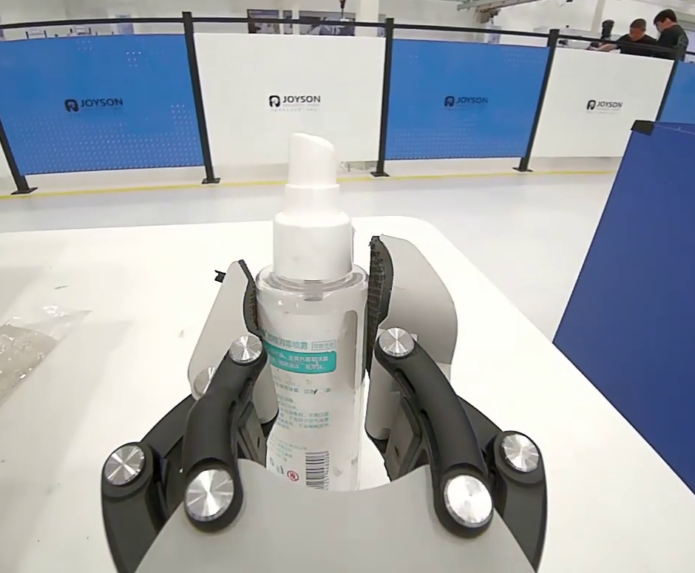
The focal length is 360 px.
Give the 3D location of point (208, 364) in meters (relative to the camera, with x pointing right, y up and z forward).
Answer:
(-0.036, -0.020, 0.091)

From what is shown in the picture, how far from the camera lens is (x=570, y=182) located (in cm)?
314.4

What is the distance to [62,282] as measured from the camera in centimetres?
34.9

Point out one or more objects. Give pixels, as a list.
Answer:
- clear spray bottle (308, 319)

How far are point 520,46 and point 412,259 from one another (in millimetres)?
3617

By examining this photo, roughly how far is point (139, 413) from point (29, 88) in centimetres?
312.3

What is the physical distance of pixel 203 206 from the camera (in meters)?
2.291

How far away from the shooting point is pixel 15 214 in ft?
7.099

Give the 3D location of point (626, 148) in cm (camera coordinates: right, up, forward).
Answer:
(40.4, 19.7, 47.7)

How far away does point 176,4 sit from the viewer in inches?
148.95

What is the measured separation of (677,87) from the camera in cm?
339.8

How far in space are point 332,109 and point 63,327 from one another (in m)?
2.752

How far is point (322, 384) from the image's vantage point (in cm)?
11.3

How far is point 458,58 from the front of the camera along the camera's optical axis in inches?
104.86

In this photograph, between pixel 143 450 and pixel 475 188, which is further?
pixel 475 188

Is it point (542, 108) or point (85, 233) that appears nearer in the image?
point (85, 233)

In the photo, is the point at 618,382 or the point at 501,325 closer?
the point at 501,325

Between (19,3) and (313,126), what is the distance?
378.4 cm
